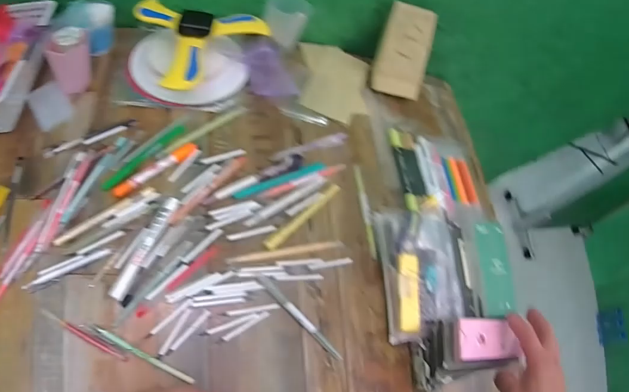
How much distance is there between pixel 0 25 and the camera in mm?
397

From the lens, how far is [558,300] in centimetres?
171.9

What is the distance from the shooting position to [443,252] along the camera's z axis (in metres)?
0.505

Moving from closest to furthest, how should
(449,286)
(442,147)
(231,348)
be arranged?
(231,348) → (449,286) → (442,147)

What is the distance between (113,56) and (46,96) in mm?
134

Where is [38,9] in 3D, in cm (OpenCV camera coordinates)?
(-44.9, -34.4, 43.7)

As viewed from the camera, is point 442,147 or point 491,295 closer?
point 491,295

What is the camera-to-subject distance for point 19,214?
36.3cm

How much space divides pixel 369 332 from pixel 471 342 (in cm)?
13.9

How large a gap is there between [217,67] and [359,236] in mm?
342

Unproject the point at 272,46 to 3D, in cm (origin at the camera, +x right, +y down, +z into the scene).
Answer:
(-6.8, -26.6, 61.2)

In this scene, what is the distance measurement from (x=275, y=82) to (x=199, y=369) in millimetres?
456

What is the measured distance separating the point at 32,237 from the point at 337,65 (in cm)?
58.0

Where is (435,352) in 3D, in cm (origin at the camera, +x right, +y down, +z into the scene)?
(15.8, 19.3, 41.9)

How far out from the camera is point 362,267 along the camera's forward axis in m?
0.502

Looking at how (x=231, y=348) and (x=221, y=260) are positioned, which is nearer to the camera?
(x=231, y=348)

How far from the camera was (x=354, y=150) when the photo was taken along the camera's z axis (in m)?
0.591

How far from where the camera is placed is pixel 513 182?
2.019m

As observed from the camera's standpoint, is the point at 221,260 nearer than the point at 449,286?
Yes

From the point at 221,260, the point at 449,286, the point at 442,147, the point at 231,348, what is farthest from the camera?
the point at 442,147

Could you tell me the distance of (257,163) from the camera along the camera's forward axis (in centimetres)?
52.7

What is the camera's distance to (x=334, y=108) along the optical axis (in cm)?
62.0

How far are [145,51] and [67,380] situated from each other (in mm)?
500
